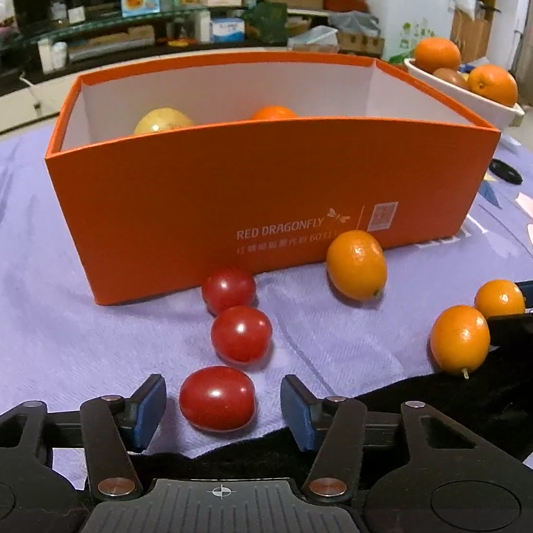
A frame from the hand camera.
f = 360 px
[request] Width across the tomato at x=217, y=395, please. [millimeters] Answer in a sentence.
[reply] The width of the tomato at x=217, y=395 is 33 mm.
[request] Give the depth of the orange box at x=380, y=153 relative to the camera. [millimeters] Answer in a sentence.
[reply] Judging by eye, the orange box at x=380, y=153 is 176 mm from the camera.
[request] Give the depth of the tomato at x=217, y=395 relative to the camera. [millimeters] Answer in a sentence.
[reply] The z-distance from the camera to the tomato at x=217, y=395 is 144 mm.
